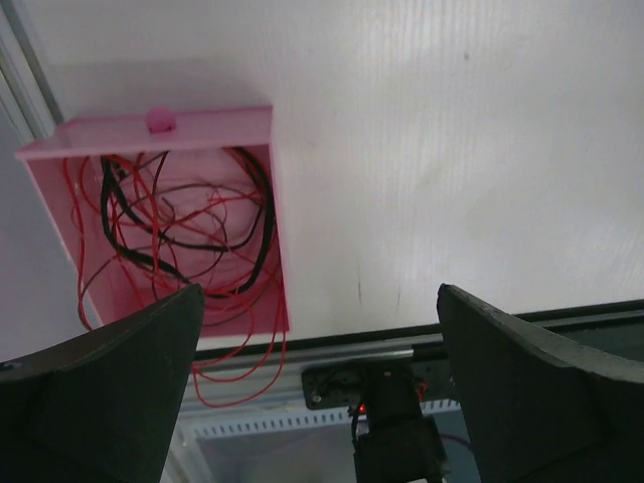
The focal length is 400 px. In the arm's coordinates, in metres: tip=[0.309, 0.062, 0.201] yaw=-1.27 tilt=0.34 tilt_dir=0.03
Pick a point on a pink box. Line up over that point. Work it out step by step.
Pink box: pixel (206, 130)
Where the gripper would land: (300, 140)
Gap right in the image ≈ -0.061 m
Gap up in the image ≈ 0.024 m
Image right, in the arm's axes = (cos(yaw), sin(yaw)) = (cos(-1.27), sin(-1.27)) = (0.296, -0.955)
Image up, in the arm's axes = (-sin(yaw), cos(yaw)) = (0.955, 0.296)
Move = gap right × image right + gap up × image up = -0.061 × (0.296, -0.955) + 0.024 × (0.955, 0.296) = (0.005, 0.065) m
Goal = tip + move = (0.309, 0.062) + (0.005, 0.065) = (0.314, 0.127) m
Distance to move = √(0.005² + 0.065²) = 0.065 m
Already lined up (within 0.02 m)? 0.065 ≥ 0.02, so no
